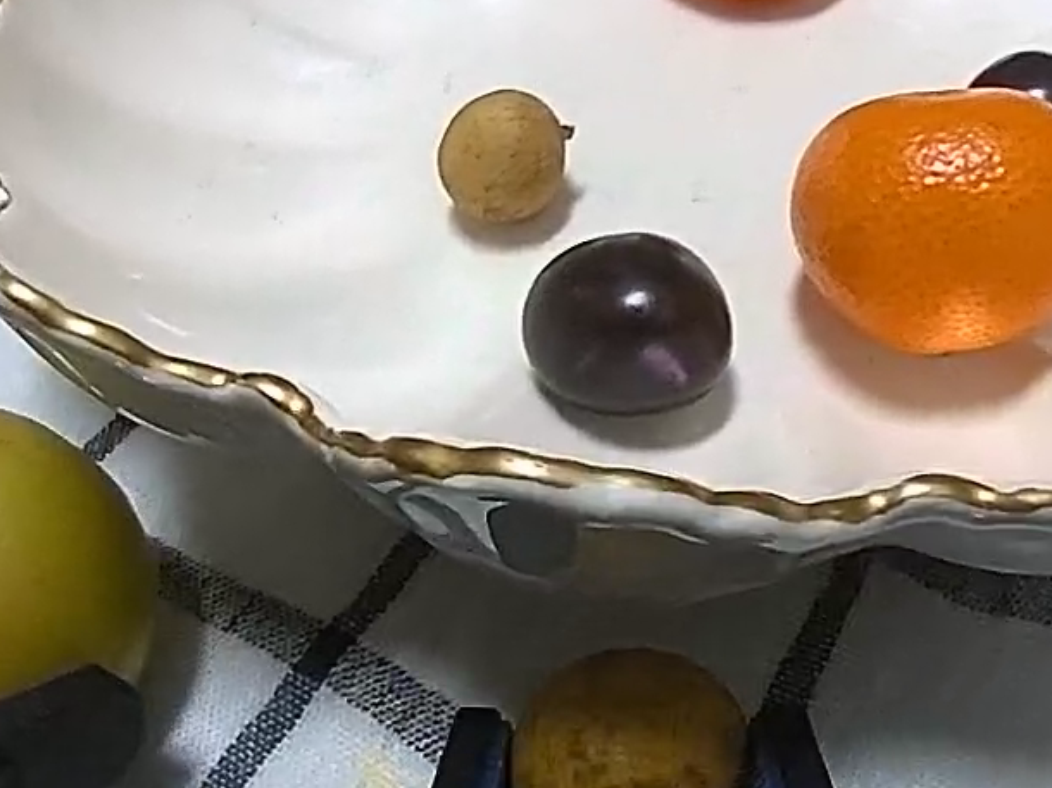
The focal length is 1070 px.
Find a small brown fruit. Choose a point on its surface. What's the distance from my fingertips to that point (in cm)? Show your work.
Where the fingertips would meet: pixel (633, 748), depth: about 12.9 cm
Small brown fruit: pixel (626, 757), depth: about 10.9 cm
Forward = object depth - fingertip depth = 10.9 - 12.9 = -2.0 cm
Right of the fingertips: about -0.1 cm
Down from the fingertips: about -0.5 cm
Distance = sqrt(forward^2 + right^2 + down^2) = sqrt((-2.0)^2 + (-0.1)^2 + (-0.5)^2) = 2.1 cm
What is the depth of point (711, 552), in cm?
8.4
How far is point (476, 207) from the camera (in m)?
0.17
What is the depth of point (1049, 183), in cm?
13.2
